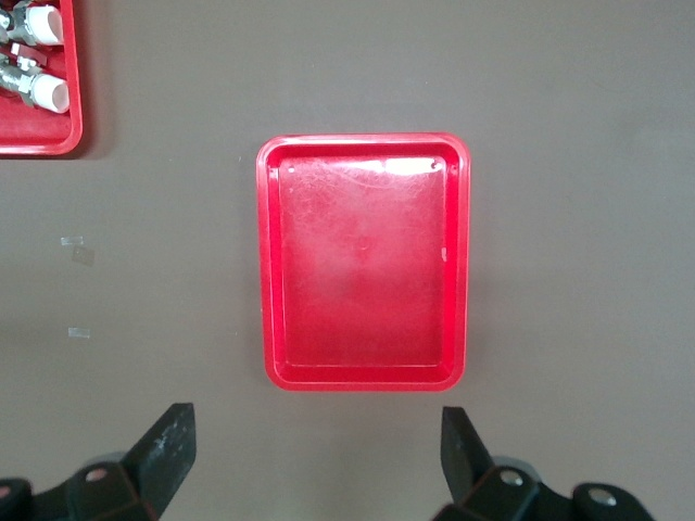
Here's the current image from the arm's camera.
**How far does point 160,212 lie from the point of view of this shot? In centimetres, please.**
56.5 cm

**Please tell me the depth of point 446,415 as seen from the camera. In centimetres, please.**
14.6 cm

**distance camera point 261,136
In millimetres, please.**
545 mm

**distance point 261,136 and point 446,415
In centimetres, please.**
47.8 cm

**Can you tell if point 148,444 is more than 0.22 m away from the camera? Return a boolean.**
false

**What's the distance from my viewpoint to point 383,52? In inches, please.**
20.6 in

